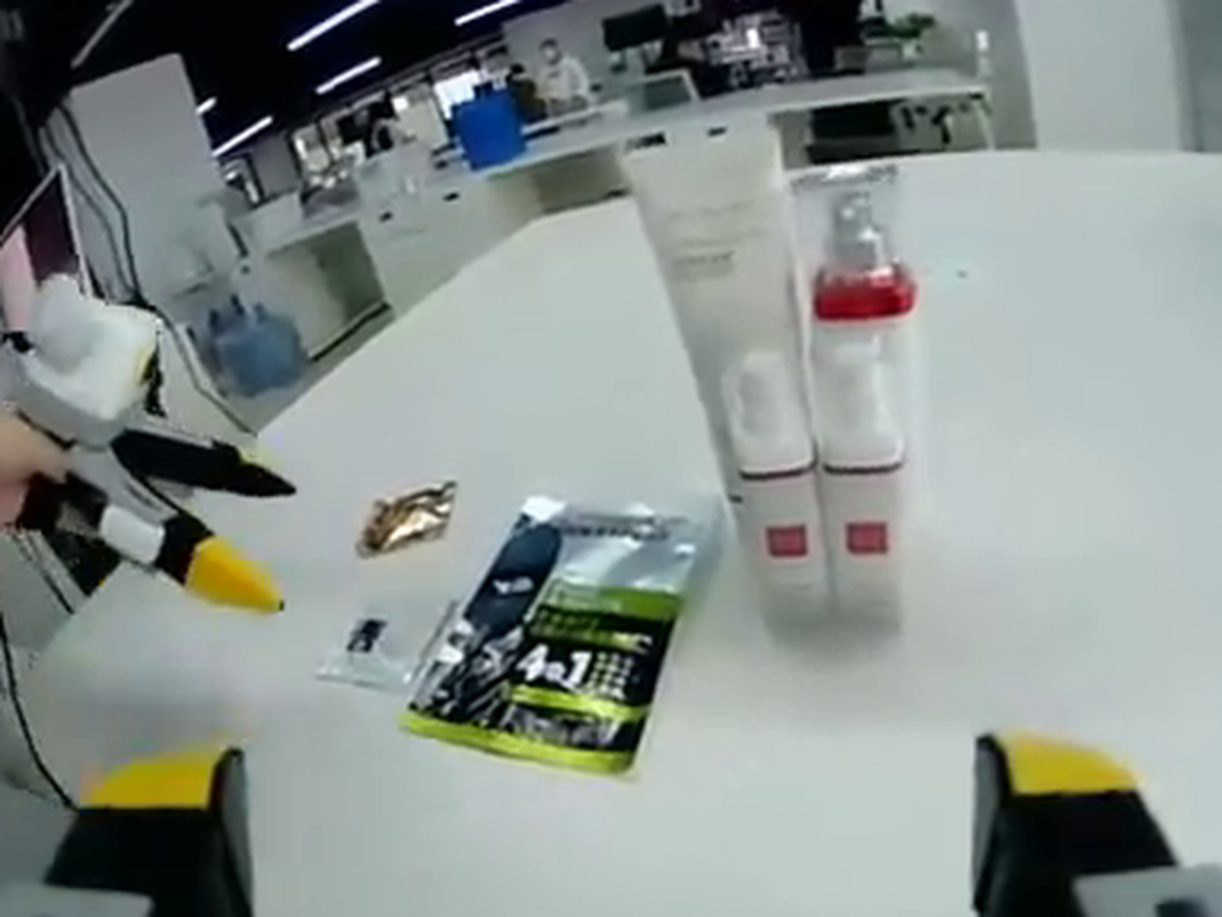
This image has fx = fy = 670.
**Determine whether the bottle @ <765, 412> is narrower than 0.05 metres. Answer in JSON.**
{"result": true}

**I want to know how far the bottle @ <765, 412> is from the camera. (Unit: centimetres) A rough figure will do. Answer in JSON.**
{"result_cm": 21}

